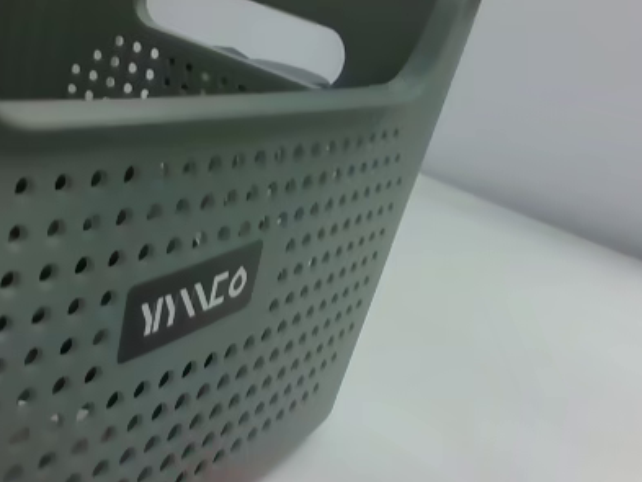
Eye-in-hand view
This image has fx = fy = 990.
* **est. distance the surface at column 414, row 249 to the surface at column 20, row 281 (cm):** 51.9
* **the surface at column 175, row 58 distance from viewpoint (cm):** 46.7
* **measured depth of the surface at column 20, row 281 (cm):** 20.0
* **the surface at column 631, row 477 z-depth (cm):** 46.5
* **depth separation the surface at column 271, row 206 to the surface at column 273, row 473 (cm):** 10.7
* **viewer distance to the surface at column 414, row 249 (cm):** 70.4
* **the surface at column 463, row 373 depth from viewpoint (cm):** 52.5
